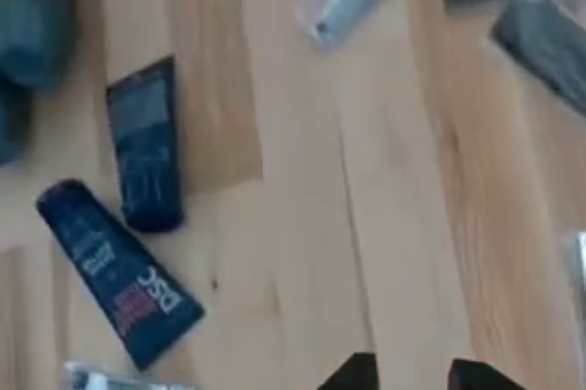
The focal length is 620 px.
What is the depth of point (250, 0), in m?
0.340
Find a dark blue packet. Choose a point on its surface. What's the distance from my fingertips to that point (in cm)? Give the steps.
Where the fingertips would meet: pixel (414, 378), depth ≈ 10.9 cm
Dark blue packet: pixel (153, 311), depth ≈ 31.1 cm
Forward = object depth − fingertip depth = 31.1 − 10.9 = 20.2 cm
Right of the fingertips ≈ -11.2 cm
Down from the fingertips ≈ 0.1 cm
Distance = √(forward² + right² + down²) = √(20.2² + (-11.2)² + 0.1²) = 23.1 cm
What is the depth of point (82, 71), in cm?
36.6
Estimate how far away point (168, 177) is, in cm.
31.3
